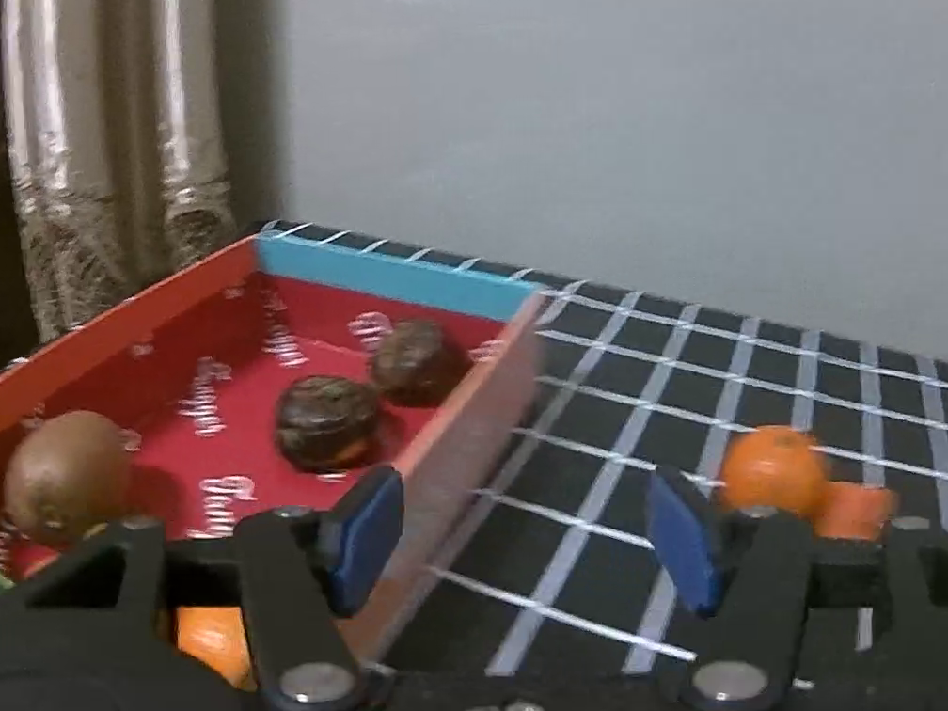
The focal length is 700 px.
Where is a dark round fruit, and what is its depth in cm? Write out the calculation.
Location: (324, 418)
Opposite edges: (327, 375), (327, 471)
Span in the image = 471 - 375 = 96 px
Real span ~ 3.9 cm
Depth = focal length * real span / span in the image = 700 * 3.9 / 96 = 28.4 cm
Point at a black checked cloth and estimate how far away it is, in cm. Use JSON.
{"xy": [549, 579], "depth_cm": 23.2}
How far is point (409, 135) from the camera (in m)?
0.530
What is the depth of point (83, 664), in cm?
5.2
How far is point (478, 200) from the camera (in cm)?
52.4
